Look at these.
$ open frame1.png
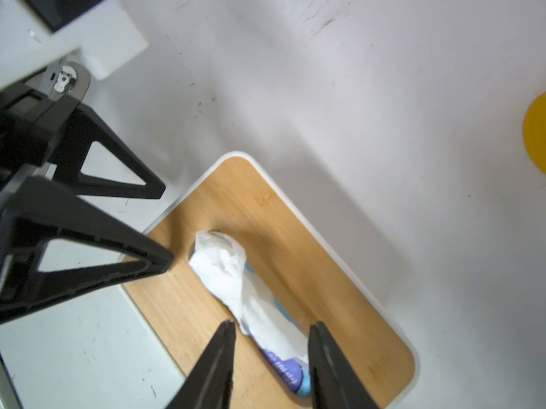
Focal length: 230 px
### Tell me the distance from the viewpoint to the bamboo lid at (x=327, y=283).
5.6 inches

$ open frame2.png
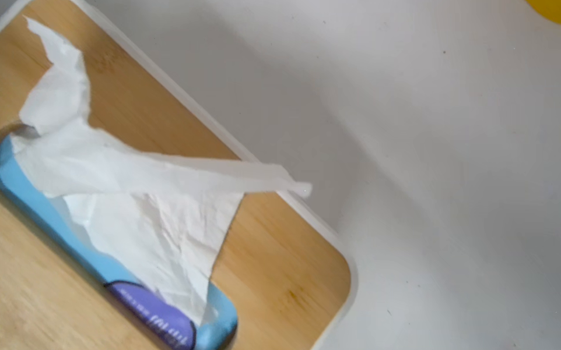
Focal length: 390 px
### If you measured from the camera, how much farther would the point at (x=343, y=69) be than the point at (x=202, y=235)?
3.3 inches

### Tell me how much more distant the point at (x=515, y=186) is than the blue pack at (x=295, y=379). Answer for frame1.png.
3.2 inches

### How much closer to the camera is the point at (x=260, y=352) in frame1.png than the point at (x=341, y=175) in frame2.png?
3.9 inches

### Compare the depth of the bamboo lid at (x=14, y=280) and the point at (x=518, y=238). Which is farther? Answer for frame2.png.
the point at (x=518, y=238)

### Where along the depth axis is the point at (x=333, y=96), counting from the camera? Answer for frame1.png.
9.2 inches

